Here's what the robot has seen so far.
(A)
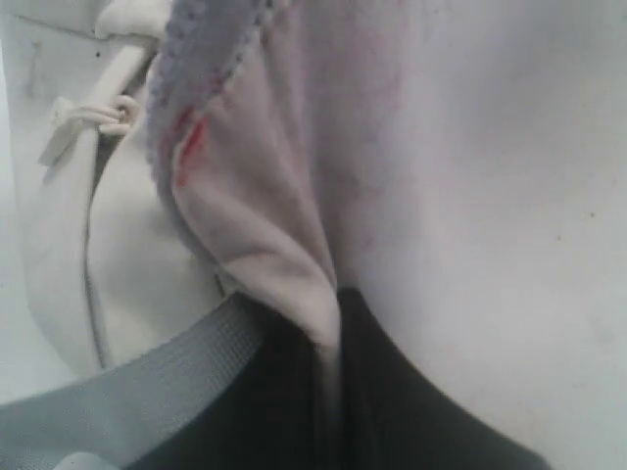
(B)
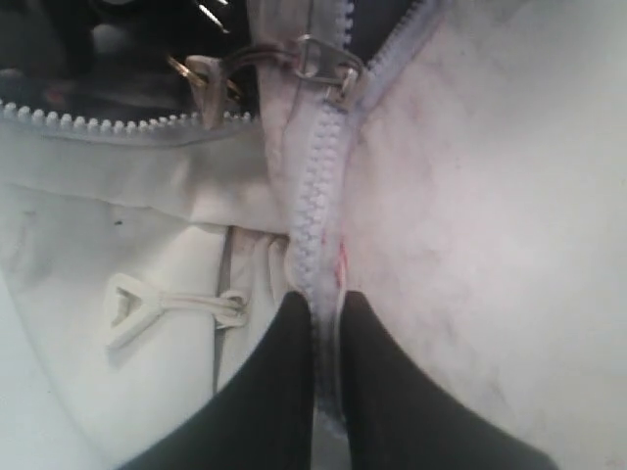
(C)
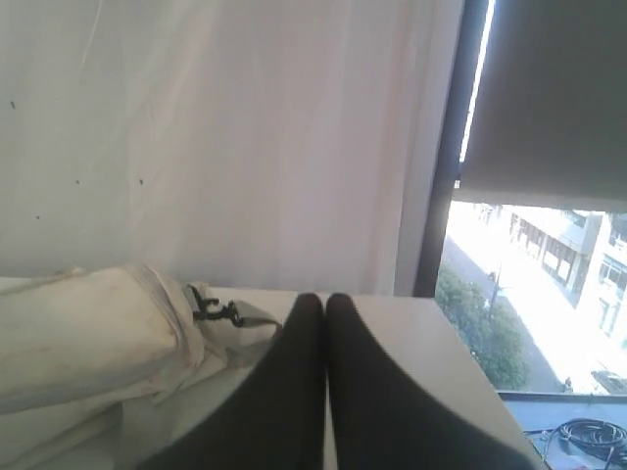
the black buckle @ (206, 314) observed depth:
0.52 metres.
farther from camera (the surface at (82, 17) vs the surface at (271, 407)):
The surface at (82, 17).
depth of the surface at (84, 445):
0.44 metres.
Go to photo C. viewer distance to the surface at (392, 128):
0.79 metres.
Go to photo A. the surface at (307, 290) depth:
0.11 metres.
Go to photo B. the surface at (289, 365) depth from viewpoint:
0.09 metres.
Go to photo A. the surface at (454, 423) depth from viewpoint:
0.07 metres.
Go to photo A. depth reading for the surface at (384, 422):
0.07 metres.
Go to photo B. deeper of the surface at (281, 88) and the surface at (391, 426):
The surface at (281, 88).
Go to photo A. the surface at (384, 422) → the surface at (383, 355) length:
0.02 metres.
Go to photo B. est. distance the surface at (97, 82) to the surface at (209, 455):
0.13 metres.
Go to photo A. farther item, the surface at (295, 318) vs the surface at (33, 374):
The surface at (33, 374).
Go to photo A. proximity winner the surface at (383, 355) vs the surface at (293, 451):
The surface at (293, 451).
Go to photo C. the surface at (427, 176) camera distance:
0.83 metres.
